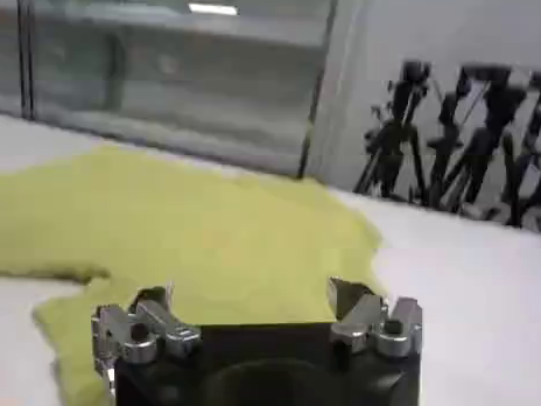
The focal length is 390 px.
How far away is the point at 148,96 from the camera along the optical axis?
1.434m

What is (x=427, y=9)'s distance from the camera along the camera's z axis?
1261 millimetres

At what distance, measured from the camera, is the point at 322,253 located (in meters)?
0.394

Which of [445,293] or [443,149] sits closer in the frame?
[445,293]

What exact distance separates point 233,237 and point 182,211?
7.7 centimetres

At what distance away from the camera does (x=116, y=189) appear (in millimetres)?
464

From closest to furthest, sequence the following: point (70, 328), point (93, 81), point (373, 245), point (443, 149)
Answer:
1. point (70, 328)
2. point (373, 245)
3. point (443, 149)
4. point (93, 81)

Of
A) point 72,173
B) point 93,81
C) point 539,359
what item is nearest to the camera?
point 539,359

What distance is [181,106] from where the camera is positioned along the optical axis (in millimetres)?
1410

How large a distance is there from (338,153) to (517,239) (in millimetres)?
1036

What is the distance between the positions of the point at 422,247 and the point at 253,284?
0.215 metres

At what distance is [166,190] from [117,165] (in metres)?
0.112

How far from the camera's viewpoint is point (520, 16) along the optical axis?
1.197 metres

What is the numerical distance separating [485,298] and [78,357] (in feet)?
1.120

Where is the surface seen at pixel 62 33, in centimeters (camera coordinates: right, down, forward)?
(-74.3, -60.4, 132.9)

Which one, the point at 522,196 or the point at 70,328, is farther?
the point at 522,196

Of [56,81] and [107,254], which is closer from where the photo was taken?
[107,254]

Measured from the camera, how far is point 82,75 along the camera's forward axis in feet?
4.754

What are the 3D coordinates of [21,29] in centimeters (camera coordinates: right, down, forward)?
(-79.6, -55.3, 118.0)

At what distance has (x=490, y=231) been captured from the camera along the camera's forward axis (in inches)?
20.16

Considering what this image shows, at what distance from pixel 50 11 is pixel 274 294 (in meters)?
1.407

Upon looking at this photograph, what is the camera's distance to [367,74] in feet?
4.578

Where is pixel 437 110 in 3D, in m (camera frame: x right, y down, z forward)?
(0.496, -0.275, 1.187)
